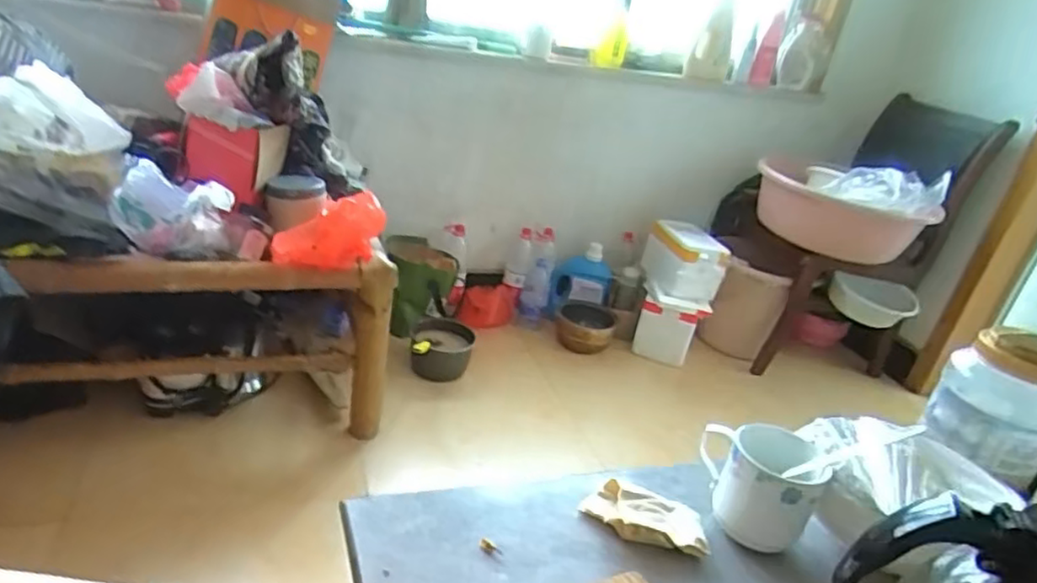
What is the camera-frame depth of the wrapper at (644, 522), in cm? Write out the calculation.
Edge pixels: (580, 503), (708, 553)
Actual size across the view ≈ 12.5 cm
Size in the image = √((708 - 580)² + (553 - 503)²) = 137 px
Focal length ≈ 660 px
Depth = focal length × actual size / size in the image = 660 × 12.5 / 137 = 60.2 cm
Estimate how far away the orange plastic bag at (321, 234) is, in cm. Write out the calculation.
Edge pixels: (271, 261), (384, 210)
Actual size across the view ≈ 24.6 cm
Size in the image = √((384 - 271)² + (261 - 210)²) = 124 px
Depth = focal length × actual size / size in the image = 660 × 24.6 / 124 = 130.9 cm
